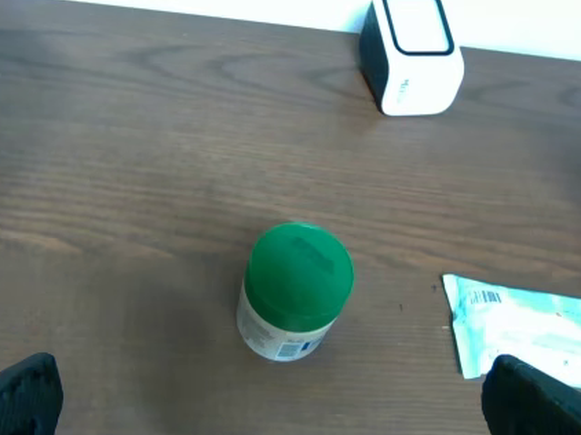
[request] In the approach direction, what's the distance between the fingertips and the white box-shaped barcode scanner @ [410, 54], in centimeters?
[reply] Still 41.7 centimeters.
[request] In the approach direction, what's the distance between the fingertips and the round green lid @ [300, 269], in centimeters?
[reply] Still 16.0 centimeters.
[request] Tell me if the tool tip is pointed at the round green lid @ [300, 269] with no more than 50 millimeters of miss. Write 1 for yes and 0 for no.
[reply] 0
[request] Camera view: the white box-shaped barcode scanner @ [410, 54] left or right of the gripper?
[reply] My answer: right.
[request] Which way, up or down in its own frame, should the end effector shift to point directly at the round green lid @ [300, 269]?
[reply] You'd move down.
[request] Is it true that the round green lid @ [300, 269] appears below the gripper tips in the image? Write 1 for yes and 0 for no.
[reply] 0.
